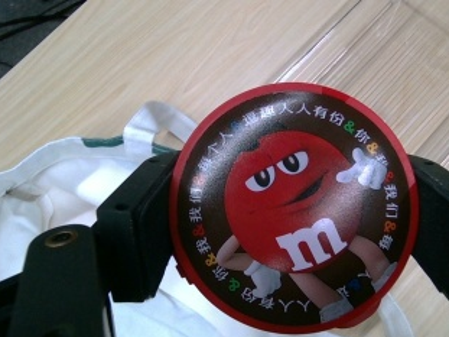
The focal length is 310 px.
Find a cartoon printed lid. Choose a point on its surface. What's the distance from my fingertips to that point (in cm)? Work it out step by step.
Where the fingertips would meet: pixel (295, 179), depth ≈ 11.2 cm
Cartoon printed lid: pixel (293, 195), depth ≈ 7.2 cm
Ahead = object depth − fingertip depth = 7.2 − 11.2 = -4.0 cm
Right of the fingertips ≈ -0.4 cm
Down from the fingertips ≈ 0.3 cm
Total distance = √(ahead² + right² + down²) = √((-4.0)² + (-0.4)² + 0.3²) = 4.0 cm
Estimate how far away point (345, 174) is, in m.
0.072
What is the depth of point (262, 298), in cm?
7.1
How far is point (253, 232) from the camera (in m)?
0.072
